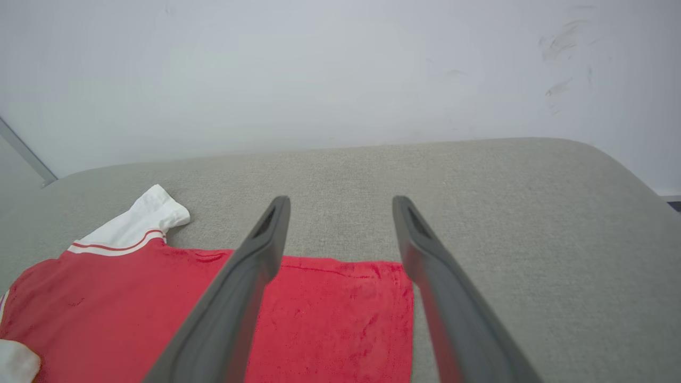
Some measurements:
What depth does the camera see the spot at <103, 27> at?
535 millimetres

How far is the spot at <226, 199> from me, looking through this camera?
378 millimetres

hey which is further back, the spot at <446, 368> or the spot at <209, 74>
the spot at <209, 74>

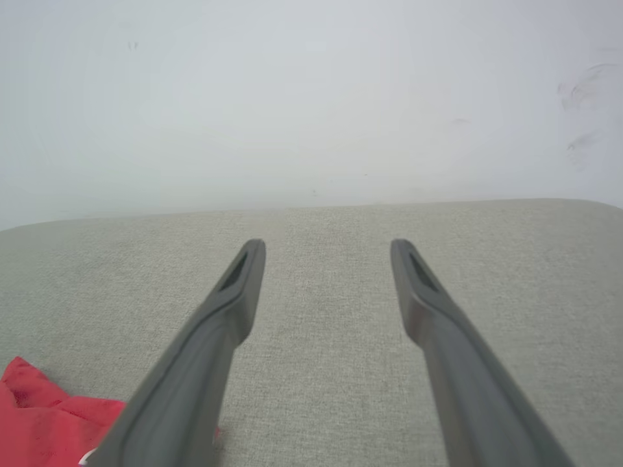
What depth does the camera see the spot at <503, 82> at?
475 millimetres

How far is the spot at <117, 128> from me, looking through this camera?
647 millimetres

hey which is further back, the spot at <312, 340> or the spot at <198, 379>
the spot at <312, 340>

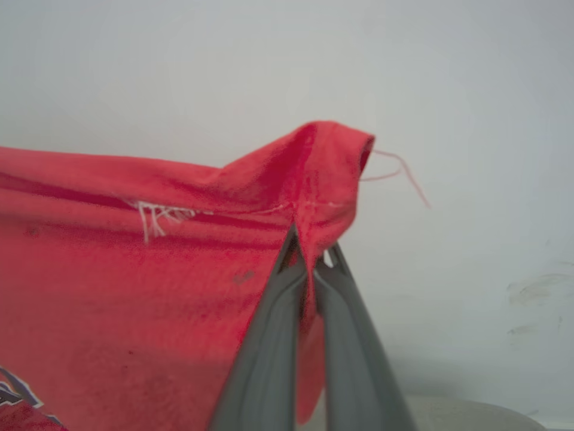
What depth does the camera see the spot at <527, 176> at?
332 millimetres

How far is the spot at <566, 219> from me, looking through this camera?
348 millimetres

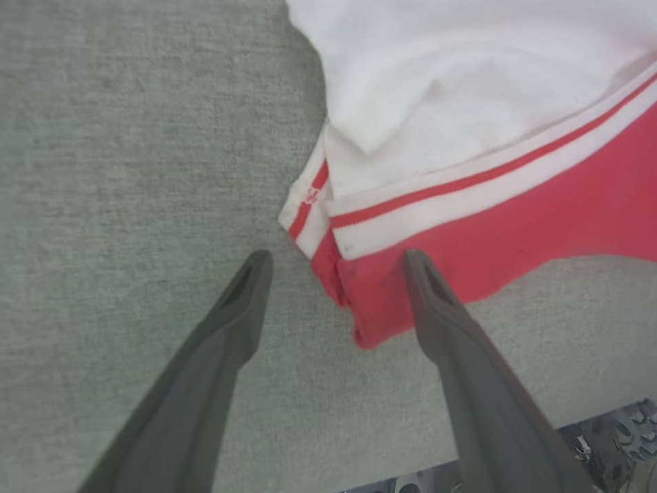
What depth does the camera see the spot at <46, 364> at?
104 millimetres

How far is the spot at <283, 53> from me, looking through this camera?
106 millimetres

